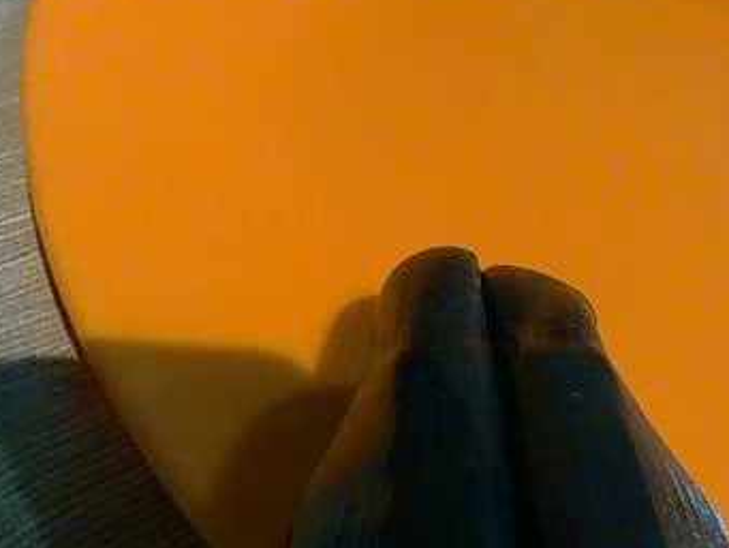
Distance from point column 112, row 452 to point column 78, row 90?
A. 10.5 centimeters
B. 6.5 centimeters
B
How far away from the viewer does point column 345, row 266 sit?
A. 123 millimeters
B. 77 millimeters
A
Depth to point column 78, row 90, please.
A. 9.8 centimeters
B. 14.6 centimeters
B
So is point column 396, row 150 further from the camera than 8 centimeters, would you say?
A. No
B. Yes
B
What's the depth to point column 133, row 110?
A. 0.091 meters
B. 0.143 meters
B
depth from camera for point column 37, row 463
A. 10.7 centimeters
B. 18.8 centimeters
A
